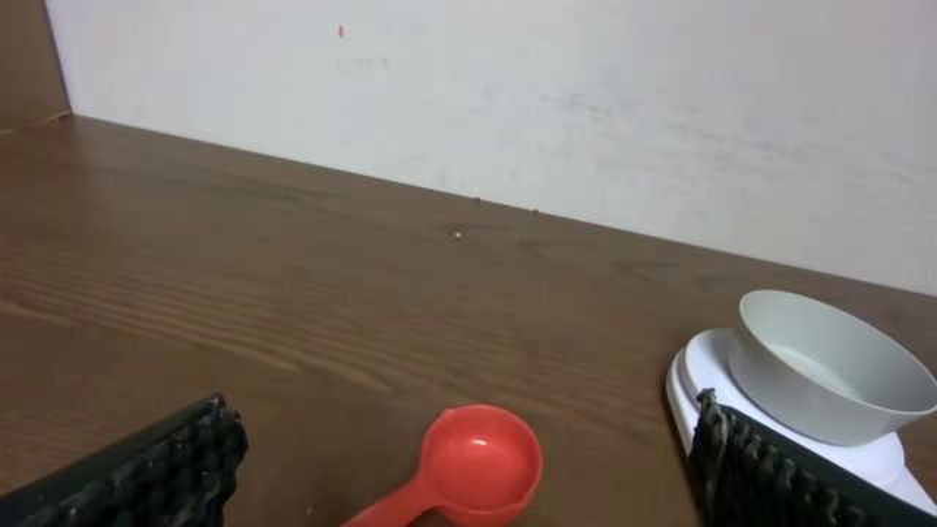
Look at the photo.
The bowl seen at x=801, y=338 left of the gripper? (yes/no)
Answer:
No.
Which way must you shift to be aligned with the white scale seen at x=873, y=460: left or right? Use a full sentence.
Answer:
Relative to my fingers, the white scale is on my right.
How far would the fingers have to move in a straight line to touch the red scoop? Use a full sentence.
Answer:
The gap from the gripper tips to the red scoop is around 189 mm.
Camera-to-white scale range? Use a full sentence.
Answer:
The distance from the camera to the white scale is 293 mm.
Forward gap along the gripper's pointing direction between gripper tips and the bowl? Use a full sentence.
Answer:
Moving straight along its axis, the tool tip reaches the level of the bowl after 230 mm.
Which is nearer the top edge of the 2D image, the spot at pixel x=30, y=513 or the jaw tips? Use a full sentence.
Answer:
The jaw tips are closer to the top edge than the spot at pixel x=30, y=513.
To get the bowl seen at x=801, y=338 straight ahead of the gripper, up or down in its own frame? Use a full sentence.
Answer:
For pointing at the bowl seen at x=801, y=338, the required vertical shift in the gripper frame is down.
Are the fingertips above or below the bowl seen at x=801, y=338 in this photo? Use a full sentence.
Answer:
In the photo, the fingertips are below the bowl seen at x=801, y=338.
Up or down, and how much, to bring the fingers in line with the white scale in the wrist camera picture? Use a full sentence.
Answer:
In the gripper frame, the vertical correction needed to align with the white scale is 167 mm down.
